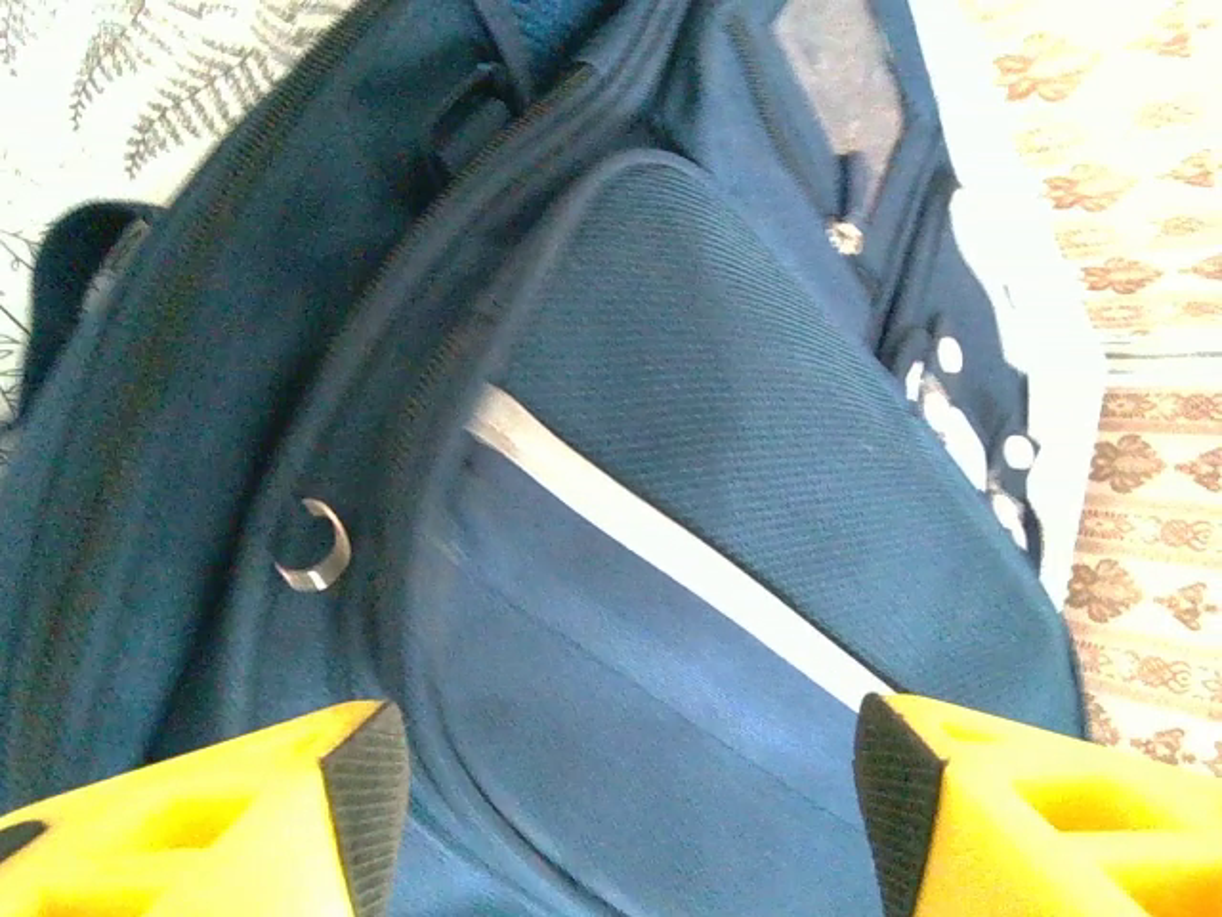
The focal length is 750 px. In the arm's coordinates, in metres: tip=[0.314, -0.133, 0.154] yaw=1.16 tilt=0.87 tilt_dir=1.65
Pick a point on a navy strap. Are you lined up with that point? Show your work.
Navy strap: at (79, 243)
Going straight down, the gripper lands at: (414, 642)
Offset right in the picture ≈ -0.030 m
Offset up in the picture ≈ 0.079 m
Picture right, in the arm's axes = (cos(yaw), sin(yaw)) = (cos(1.16), sin(1.16)) = (0.399, 0.917)
Picture up, in the arm's axes = (-sin(yaw), cos(yaw)) = (-0.917, 0.399)
Move = offset right × picture right + offset up × picture up = -0.030 × (0.399, 0.917) + 0.079 × (-0.917, 0.399) = (-0.084, 0.004) m
Goal = tip + move = (0.314, -0.133) + (-0.084, 0.004) = (0.230, -0.129) m
Distance to move = √((-0.084)² + 0.004²) = 0.084 m
Lined up (within 0.02 m)? 0.084 ≥ 0.02, so no
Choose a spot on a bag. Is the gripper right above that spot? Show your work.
Bag: at (531, 325)
Going straight down, the gripper lands at: (414, 642)
Offset right in the picture ≈ 0.026 m
Offset up in the picture ≈ 0.056 m
Picture right, in the arm's axes = (cos(yaw), sin(yaw)) = (cos(1.16), sin(1.16)) = (0.399, 0.917)
Picture up, in the arm's axes = (-sin(yaw), cos(yaw)) = (-0.917, 0.399)
Move = offset right × picture right + offset up × picture up = 0.026 × (0.399, 0.917) + 0.056 × (-0.917, 0.399) = (-0.041, 0.046) m
Goal = tip + move = (0.314, -0.133) + (-0.041, 0.046) = (0.273, -0.087) m
Distance to move = √((-0.041)² + 0.046²) = 0.062 m
Lined up (within 0.02 m)? 0.062 ≥ 0.02, so no
